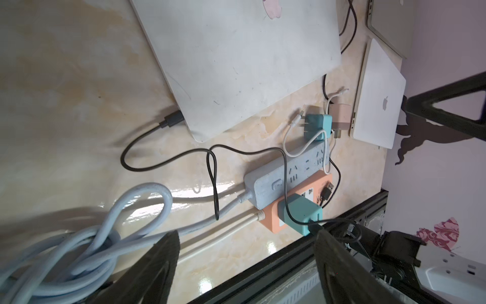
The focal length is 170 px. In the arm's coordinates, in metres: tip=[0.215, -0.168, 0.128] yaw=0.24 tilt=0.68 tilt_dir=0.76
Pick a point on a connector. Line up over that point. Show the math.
Connector: pixel (172, 119)
Where the gripper would land: (184, 182)
Offset right in the picture ≈ -0.011 m
Offset up in the picture ≈ 0.064 m
Picture right, in the arm's axes = (cos(yaw), sin(yaw)) = (cos(0.24), sin(0.24)) = (0.971, 0.238)
Picture up, in the arm's axes = (-sin(yaw), cos(yaw)) = (-0.238, 0.971)
Move = offset right × picture right + offset up × picture up = -0.011 × (0.971, 0.238) + 0.064 × (-0.238, 0.971) = (-0.026, 0.060) m
New position = tip + move = (0.215, -0.168) + (-0.026, 0.060) = (0.189, -0.108) m
Distance to move = √((-0.026)² + 0.060²) = 0.065 m
Lined up before moving (within 0.02 m)? 0.065 ≥ 0.02, so no
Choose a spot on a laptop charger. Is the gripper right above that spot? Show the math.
Laptop charger: pixel (305, 213)
Where the gripper would land: (184, 182)
Offset right in the picture ≈ 0.131 m
Offset up in the picture ≈ -0.048 m
Picture right, in the arm's axes = (cos(yaw), sin(yaw)) = (cos(0.24), sin(0.24)) = (0.971, 0.238)
Picture up, in the arm's axes = (-sin(yaw), cos(yaw)) = (-0.238, 0.971)
Move = offset right × picture right + offset up × picture up = 0.131 × (0.971, 0.238) + (-0.048) × (-0.238, 0.971) = (0.139, -0.015) m
New position = tip + move = (0.215, -0.168) + (0.139, -0.015) = (0.354, -0.183) m
Distance to move = √(0.139² + (-0.015)²) = 0.140 m
Lined up (within 0.02 m)? 0.140 ≥ 0.02, so no
